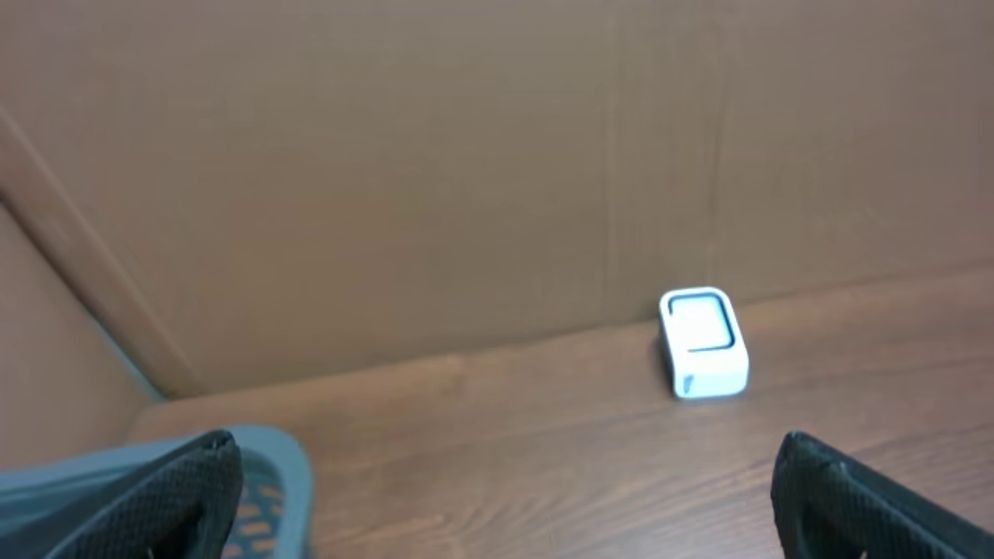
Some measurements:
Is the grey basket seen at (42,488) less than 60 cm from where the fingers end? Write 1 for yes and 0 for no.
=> 1
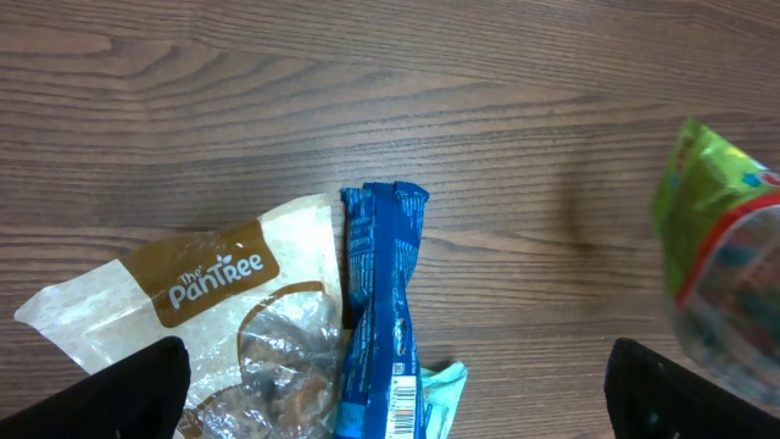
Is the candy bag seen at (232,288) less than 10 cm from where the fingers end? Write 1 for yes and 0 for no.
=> 0
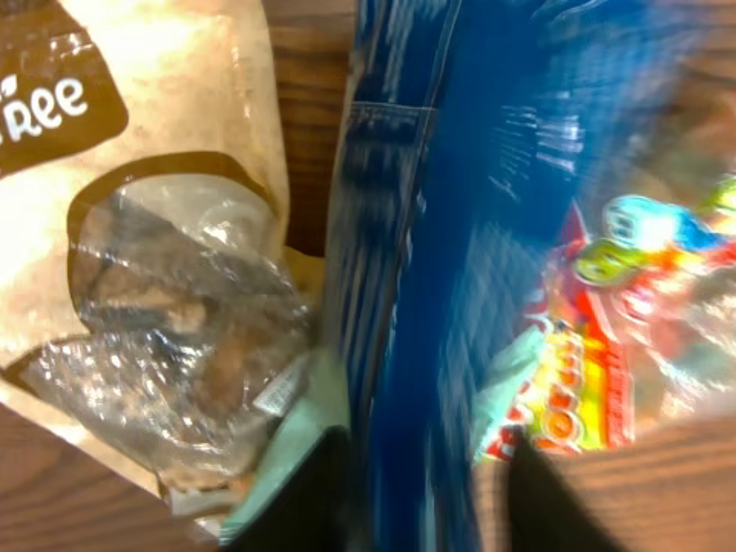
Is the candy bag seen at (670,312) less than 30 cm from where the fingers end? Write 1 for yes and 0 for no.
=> 1
